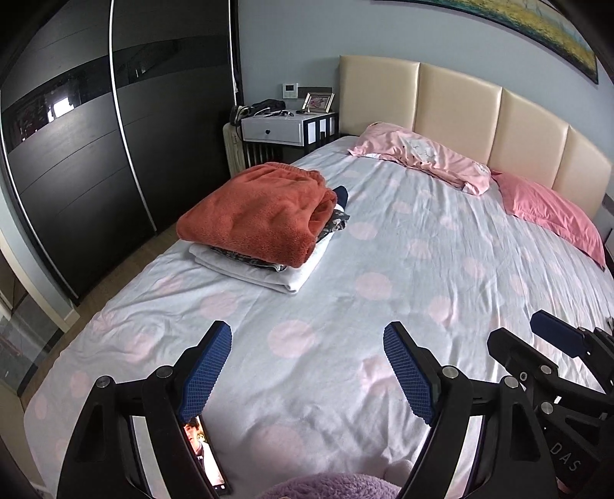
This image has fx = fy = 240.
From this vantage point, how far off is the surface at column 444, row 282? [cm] 44.0 cm.
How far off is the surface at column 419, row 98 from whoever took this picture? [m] 0.929 m.
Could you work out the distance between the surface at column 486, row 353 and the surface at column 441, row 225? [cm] 39.1 cm.
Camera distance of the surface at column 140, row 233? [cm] 121.6 cm.
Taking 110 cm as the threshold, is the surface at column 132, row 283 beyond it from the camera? Nope.
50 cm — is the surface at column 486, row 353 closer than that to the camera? Yep.
